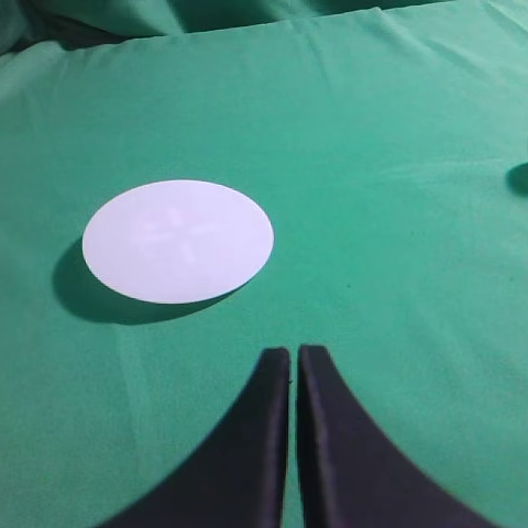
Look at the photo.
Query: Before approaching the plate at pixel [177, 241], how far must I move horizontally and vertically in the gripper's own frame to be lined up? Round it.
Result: left by 0.07 m, down by 0.05 m
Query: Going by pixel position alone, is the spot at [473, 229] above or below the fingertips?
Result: above
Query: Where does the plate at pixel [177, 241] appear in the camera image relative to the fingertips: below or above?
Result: above
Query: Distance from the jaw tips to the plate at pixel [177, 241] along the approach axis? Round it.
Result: 0.22 m
